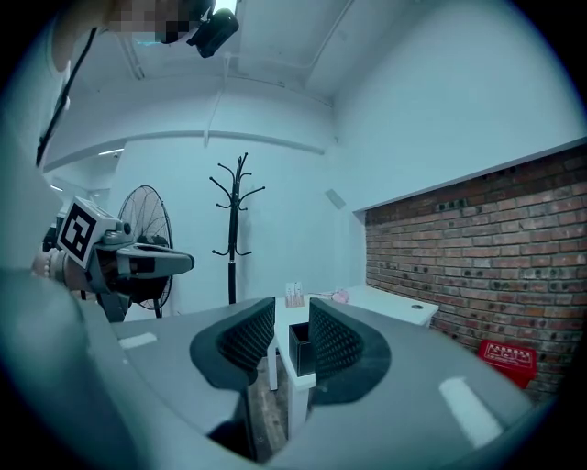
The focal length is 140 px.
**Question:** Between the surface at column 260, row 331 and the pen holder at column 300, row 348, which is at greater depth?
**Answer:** pen holder at column 300, row 348

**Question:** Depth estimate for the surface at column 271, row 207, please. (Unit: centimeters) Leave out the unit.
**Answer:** 115.0

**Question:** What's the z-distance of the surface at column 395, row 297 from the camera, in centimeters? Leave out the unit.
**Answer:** 67.3

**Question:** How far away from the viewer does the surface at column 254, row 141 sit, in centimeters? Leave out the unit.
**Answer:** 114.6

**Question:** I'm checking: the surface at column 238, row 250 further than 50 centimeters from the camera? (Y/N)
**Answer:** Y

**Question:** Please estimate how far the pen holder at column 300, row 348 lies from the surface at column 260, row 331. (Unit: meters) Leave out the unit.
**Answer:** 0.266

